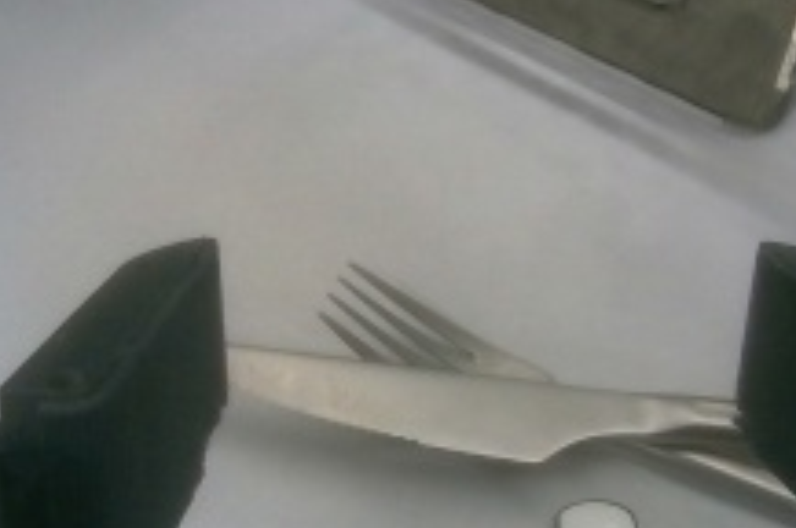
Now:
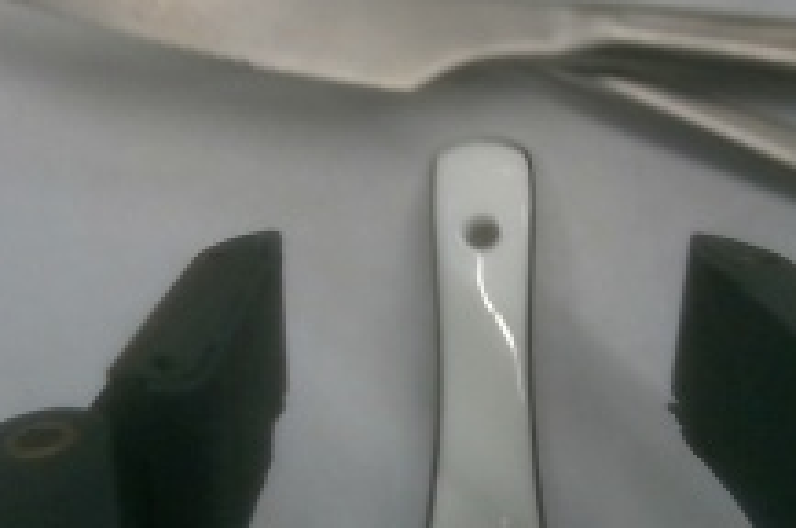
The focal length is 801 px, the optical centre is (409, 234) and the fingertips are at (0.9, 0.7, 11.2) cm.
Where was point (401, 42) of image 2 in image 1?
[530, 426]
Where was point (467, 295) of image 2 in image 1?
out of view
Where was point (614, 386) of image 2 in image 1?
out of view
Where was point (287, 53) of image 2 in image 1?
[446, 434]
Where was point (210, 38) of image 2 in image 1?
[389, 423]
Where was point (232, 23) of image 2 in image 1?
[405, 412]
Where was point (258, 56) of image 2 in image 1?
[424, 437]
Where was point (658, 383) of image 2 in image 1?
out of view
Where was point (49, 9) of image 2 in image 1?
[267, 399]
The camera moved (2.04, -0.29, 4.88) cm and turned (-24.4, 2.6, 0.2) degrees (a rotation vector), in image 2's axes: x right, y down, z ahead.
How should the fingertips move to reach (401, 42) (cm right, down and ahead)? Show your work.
Same point in image 1: (530, 426)
Lens distortion: small
Without the rotation = (530, 426) rotated by (24.4, -2.6, -0.2) degrees = (492, 79)
Shift in x = 492 − 401 = 91 px
Pixels from centre = 492 − 409 = 83 px
Depth = (focal length × move right − pixels from centre × move ahead) ÷ shift = (801 × 2.04 − 83 × 4.88) ÷ 91 = (1634.04 − 405.04) ÷ 91 = 1229 ÷ 91 = 13.5 cm
Right of the camera = (x − centre x) × depth ÷ focal length = (401 − 409) × 13.5 ÷ 801 = -0.1 cm
Down from the camera = (y − centre y) × depth ÷ focal length = (42 − 234) × 13.5 ÷ 801 = -3.2 cm
Offset = (right, down, depth) − fingertips = (-0.1, -3.2, 13.5) − (0.9, 0.7, 11.2) = (-1.0, -3.9, 2.3) cm
Between the fingers? no
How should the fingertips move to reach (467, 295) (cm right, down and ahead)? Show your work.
Same point in image 1: out of view, so can't triangulate
Estimated depth ≈ 12.8 cm
Right of the camera = (x − centre x) × depth ÷ focal length = (467 − 409) × 12.8 ÷ 801 = 0.9 cm
Down from the camera = (y − centre y) × depth ÷ focal length = (295 − 234) × 12.8 ÷ 801 = 1.0 cm
Offset = (right, down, depth) − fingertips = (0.9, 1.0, 12.8) − (0.9, 0.7, 11.2) = (0.0, 0.3, 1.6) cm
Between the fingers? maybe
